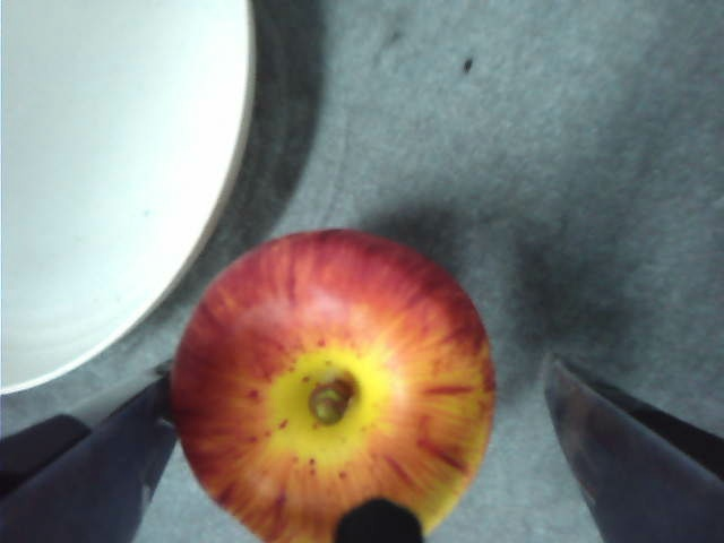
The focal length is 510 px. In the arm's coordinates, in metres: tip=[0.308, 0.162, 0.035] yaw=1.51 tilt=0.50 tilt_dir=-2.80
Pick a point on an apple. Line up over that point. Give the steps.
Apple: pixel (334, 386)
Spot straight below the gripper: (370, 368)
Gap right in the picture ≈ 0.000 m
Gap up in the picture ≈ 0.000 m
Picture right, in the arm's axes = (cos(yaw), sin(yaw)) = (cos(1.51), sin(1.51)) = (0.061, 0.998)
Picture up, in the arm's axes = (-sin(yaw), cos(yaw)) = (-0.998, 0.061)
Move = gap right × picture right + gap up × picture up = 0.000 × (0.061, 0.998) + 0.000 × (-0.998, 0.061) = (0.000, 0.000) m
Target = tip + move = (0.308, 0.162) + (0.000, 0.000) = (0.308, 0.162) m
Length of the move = √(0.000² + 0.000²) = 0.000 m
Lined up to begin with (within 0.02 m)? 0.000 < 0.02, so yes
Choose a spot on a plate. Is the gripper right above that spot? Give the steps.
Plate: pixel (103, 170)
Spot straight below the gripper: (370, 368)
Gap right in the picture ≈ -0.101 m
Gap up in the picture ≈ 0.064 m
Picture right, in the arm's axes = (cos(yaw), sin(yaw)) = (cos(1.51), sin(1.51)) = (0.061, 0.998)
Picture up, in the arm's axes = (-sin(yaw), cos(yaw)) = (-0.998, 0.061)
Move = gap right × picture right + gap up × picture up = -0.101 × (0.061, 0.998) + 0.064 × (-0.998, 0.061) = (-0.070, -0.097) m
Target = tip + move = (0.308, 0.162) + (-0.070, -0.097) = (0.238, 0.065) m
Length of the move = √((-0.070)² + (-0.097)²) = 0.120 m
Lined up (within 0.02 m)? 0.120 ≥ 0.02, so no
